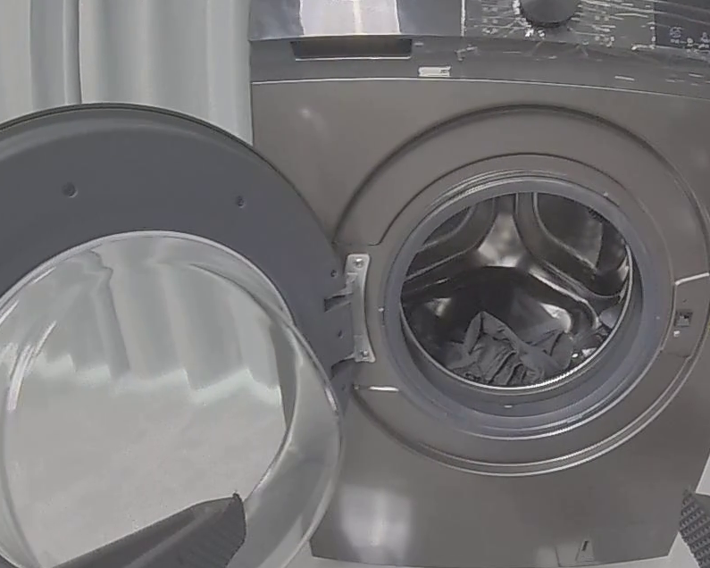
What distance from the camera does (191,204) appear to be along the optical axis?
344 mm

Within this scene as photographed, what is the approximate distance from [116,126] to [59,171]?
0.156 feet

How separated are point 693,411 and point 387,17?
0.601 meters

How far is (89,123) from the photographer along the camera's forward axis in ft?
0.912

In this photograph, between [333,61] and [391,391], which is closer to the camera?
[333,61]

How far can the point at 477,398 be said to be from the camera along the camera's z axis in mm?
610

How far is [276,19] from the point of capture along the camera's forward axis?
427 millimetres

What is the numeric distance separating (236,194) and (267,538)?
0.299 meters

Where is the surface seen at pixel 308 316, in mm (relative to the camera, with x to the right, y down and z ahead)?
(-45, 31, 453)

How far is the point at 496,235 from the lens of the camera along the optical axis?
76.1 centimetres

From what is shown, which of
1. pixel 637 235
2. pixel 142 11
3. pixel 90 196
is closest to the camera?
pixel 90 196

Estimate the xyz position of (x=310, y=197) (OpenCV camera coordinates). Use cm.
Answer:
(-4.9, -9.2, 49.7)

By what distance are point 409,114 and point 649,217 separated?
282mm

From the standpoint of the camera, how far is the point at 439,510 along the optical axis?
2.051 feet

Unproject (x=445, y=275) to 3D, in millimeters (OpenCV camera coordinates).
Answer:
(159, -15, 815)

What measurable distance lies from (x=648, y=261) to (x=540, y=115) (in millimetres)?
204

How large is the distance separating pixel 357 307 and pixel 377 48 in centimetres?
28.1

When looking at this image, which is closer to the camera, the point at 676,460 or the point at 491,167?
the point at 491,167

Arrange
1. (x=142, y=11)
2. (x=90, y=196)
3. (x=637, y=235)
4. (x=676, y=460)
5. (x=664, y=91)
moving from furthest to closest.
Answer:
1. (x=142, y=11)
2. (x=676, y=460)
3. (x=637, y=235)
4. (x=664, y=91)
5. (x=90, y=196)

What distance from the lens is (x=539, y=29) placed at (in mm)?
375

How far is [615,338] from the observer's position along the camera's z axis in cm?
54.5

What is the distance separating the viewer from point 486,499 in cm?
60.2

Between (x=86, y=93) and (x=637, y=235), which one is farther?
(x=86, y=93)
